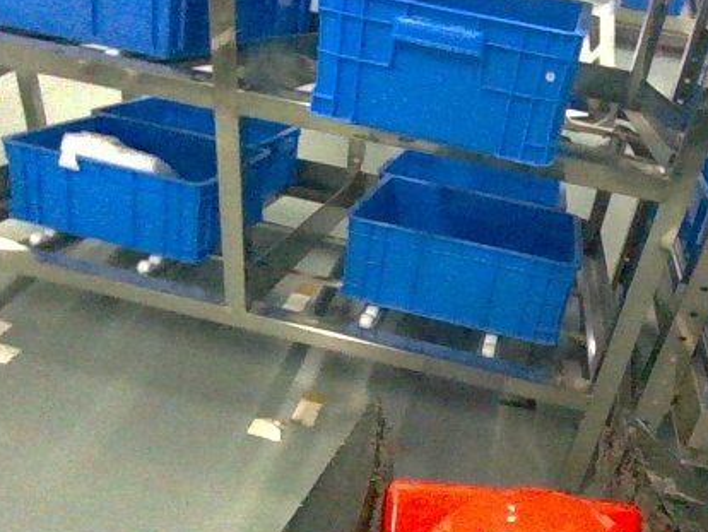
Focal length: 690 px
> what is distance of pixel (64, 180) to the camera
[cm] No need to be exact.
~138 cm
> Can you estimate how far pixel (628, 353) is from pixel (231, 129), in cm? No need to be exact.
~71 cm
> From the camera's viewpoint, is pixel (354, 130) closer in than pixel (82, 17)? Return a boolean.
true
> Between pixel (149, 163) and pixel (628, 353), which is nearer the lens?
pixel (628, 353)
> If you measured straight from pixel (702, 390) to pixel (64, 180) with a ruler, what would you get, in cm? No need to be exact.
~121 cm
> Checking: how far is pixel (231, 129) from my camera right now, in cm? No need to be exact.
~106 cm
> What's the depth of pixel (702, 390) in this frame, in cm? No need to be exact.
~101 cm
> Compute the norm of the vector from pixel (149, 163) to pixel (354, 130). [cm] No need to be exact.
~55 cm
